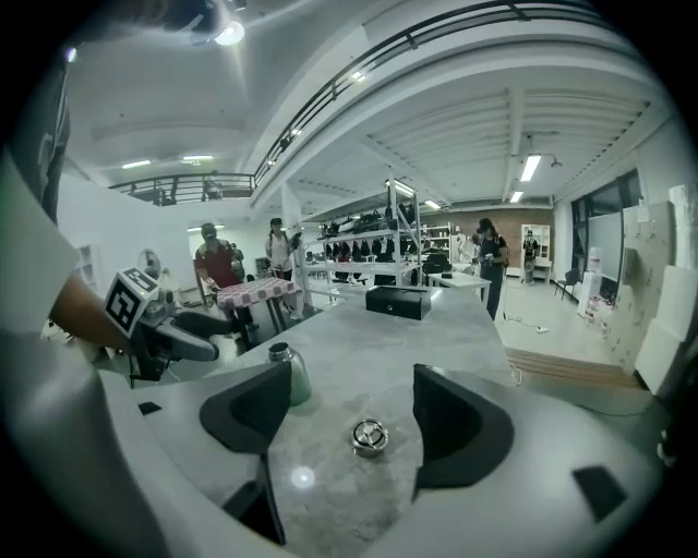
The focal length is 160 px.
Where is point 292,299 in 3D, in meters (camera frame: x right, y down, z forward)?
(-0.574, 0.153, 1.628)

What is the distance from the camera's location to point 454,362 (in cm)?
33.0

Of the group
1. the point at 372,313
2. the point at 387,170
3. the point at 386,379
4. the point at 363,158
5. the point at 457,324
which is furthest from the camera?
the point at 387,170

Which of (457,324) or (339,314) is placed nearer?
(457,324)

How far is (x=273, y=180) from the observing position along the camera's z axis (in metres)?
2.928

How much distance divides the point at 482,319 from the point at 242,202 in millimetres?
5729

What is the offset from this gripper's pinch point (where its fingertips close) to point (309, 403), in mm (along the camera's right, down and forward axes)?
(-69, 175, 163)

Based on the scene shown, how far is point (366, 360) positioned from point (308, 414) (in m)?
0.193

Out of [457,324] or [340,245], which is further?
[340,245]

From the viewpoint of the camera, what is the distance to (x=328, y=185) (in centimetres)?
369.6

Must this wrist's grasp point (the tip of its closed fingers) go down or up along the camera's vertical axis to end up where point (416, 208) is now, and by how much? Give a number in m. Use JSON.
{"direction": "up", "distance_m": 0.981}

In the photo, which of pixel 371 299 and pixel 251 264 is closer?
pixel 371 299

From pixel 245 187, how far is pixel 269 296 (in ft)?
16.602

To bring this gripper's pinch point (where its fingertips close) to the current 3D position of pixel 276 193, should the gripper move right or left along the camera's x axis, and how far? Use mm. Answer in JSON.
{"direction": "left", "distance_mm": 1585}

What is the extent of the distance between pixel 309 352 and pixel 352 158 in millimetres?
3143

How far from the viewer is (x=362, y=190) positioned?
163.63 inches

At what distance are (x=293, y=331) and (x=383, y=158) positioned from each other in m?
2.829

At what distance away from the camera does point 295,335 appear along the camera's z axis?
1.830 feet

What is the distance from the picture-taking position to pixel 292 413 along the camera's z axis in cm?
24.6

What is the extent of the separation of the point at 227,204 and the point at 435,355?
5613 mm

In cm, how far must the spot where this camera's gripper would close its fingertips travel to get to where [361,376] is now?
27.7

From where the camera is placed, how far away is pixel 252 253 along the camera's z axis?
544.5 centimetres

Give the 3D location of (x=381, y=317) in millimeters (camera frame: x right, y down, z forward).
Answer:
(126, 132, 635)

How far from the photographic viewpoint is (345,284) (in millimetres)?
2989

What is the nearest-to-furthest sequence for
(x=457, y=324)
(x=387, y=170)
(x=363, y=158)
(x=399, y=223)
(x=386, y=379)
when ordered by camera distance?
(x=386, y=379)
(x=457, y=324)
(x=399, y=223)
(x=363, y=158)
(x=387, y=170)

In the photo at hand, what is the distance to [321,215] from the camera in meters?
2.401

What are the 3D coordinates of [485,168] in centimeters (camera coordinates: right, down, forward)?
(285.6, -242.6, 241.9)
